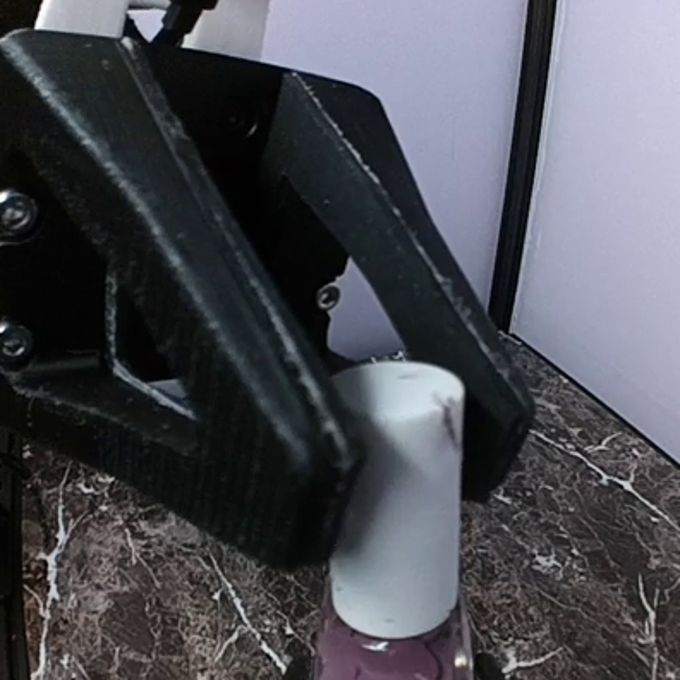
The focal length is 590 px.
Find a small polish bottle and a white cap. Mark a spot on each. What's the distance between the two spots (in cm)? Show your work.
Small polish bottle: at (395, 661), depth ≈ 6.8 cm
White cap: at (395, 558), depth ≈ 6.5 cm
Gap in the image plane ≈ 1.5 cm
Depth gap = 6.8 - 6.5 = 0.3 cm
Total distance = √(gap in the image plane² + depth gap²) = √(1.5² + 0.3²) = 1.5 cm
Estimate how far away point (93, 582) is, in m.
0.455
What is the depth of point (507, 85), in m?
0.764
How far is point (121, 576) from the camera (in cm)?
46.6
